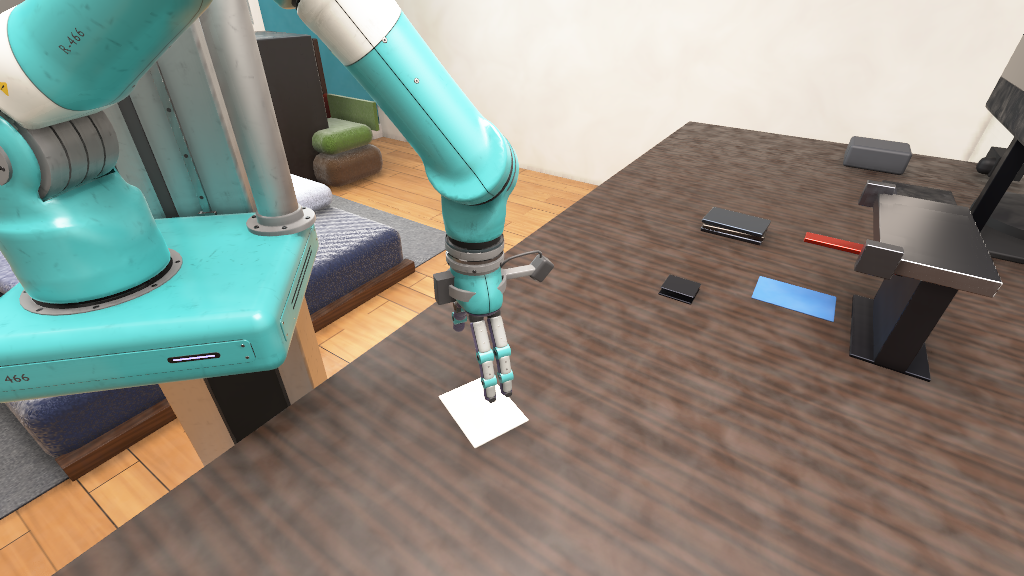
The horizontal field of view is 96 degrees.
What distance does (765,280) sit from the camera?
888mm

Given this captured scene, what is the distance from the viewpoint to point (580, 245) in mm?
1003

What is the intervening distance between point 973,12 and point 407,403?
9.659 feet

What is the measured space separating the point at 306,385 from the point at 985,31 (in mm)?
3053

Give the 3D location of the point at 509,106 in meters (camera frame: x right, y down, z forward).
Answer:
(-0.019, -1.385, 3.533)

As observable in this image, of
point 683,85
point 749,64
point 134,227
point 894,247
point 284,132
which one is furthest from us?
point 284,132

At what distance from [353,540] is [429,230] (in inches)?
93.63

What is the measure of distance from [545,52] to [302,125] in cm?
172.0

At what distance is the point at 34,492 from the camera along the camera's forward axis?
1.311 m

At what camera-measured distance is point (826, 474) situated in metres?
0.537

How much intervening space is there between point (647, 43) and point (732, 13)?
0.479m

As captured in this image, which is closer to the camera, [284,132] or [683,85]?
[683,85]

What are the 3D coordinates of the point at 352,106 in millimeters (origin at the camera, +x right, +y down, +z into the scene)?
(-1180, -1343, 3426)

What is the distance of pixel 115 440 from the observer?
141.1cm

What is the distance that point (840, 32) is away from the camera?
231.5cm

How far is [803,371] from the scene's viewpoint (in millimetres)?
681

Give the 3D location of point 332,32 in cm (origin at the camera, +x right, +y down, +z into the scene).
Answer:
(-13.4, -19.1, 34.7)

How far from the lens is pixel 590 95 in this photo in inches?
124.10

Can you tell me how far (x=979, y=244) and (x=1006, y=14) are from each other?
2.326m

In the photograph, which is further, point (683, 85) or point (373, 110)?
point (373, 110)

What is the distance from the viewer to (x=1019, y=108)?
966mm

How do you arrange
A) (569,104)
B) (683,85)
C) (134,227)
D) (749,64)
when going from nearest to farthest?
(134,227) < (749,64) < (683,85) < (569,104)

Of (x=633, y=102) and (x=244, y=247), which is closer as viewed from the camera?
(x=244, y=247)
